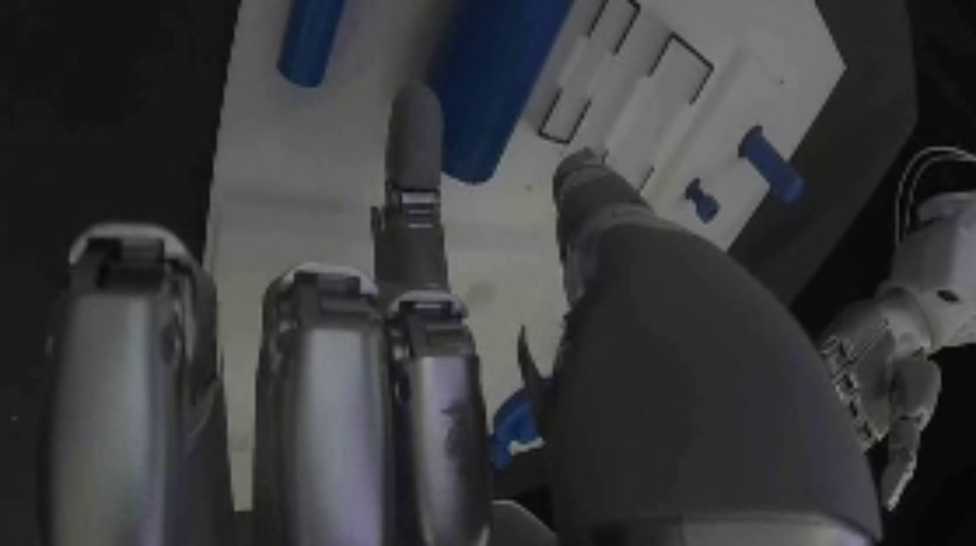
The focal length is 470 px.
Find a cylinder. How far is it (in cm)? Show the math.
Position in the image: (494, 50)
Opposite edges: (442, 42), (536, 80)
Apparent size = √((536 - 442)² + (80 - 42)²) = 101 px
True size ≈ 3.0 cm
Distance = focal length × true size / apparent size = 470 × 3.0 / 101 = 14.0 cm
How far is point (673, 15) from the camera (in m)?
0.194
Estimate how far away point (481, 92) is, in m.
0.138
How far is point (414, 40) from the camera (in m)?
0.151
